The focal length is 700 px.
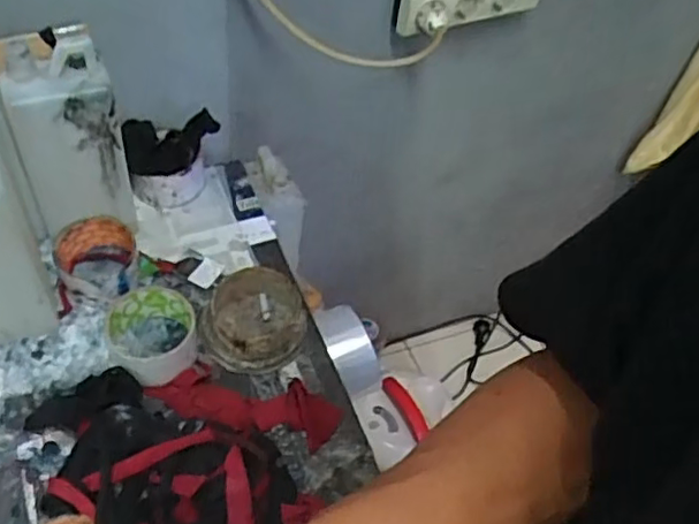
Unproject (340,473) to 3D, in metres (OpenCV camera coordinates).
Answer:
(-0.008, 0.183, 0.592)

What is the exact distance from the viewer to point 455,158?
122.8 cm

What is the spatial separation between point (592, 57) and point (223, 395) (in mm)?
834

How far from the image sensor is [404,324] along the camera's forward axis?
1.547 m

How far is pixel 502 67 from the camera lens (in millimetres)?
1076

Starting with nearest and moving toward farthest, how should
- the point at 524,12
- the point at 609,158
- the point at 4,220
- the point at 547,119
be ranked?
the point at 4,220 → the point at 524,12 → the point at 547,119 → the point at 609,158

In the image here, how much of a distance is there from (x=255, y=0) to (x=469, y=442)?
58.3 cm

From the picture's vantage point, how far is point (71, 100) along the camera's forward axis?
0.577 metres

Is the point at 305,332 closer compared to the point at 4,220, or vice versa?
the point at 4,220

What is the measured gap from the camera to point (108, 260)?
2.278 feet

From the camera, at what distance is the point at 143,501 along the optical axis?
0.551 m

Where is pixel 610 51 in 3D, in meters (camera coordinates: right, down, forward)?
(0.390, -0.317, 1.155)

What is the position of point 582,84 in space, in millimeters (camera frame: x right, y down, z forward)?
(360, -276, 1187)

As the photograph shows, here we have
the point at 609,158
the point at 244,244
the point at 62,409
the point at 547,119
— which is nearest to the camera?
the point at 62,409

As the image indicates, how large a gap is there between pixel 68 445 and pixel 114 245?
21.8 centimetres

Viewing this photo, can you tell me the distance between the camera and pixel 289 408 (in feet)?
2.006

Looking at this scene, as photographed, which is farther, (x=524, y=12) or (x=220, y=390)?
(x=524, y=12)

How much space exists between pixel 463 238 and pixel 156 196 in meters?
0.806

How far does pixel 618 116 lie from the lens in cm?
129.1

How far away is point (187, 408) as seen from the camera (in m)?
0.606

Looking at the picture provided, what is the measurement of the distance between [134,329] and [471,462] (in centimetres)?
39.2

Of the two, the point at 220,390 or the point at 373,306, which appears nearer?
the point at 220,390

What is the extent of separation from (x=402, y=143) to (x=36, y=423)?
75.3 centimetres
